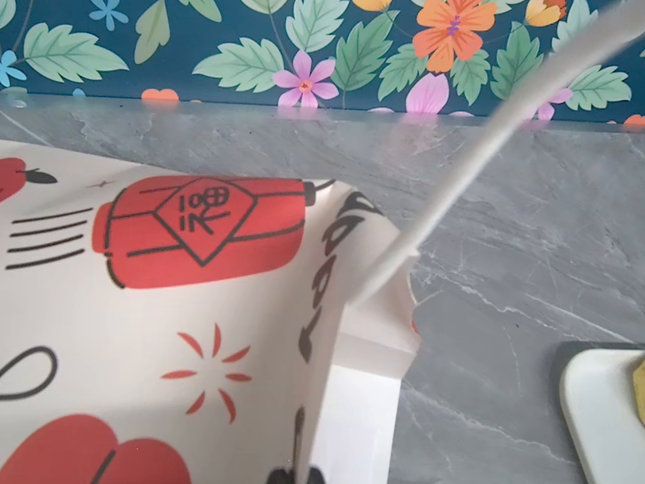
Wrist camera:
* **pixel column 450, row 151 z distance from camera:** 433 mm
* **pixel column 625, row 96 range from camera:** 514 mm
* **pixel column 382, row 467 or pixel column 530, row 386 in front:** Pixel column 382, row 467
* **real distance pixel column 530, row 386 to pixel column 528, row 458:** 42 mm
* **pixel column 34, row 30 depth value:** 366 mm
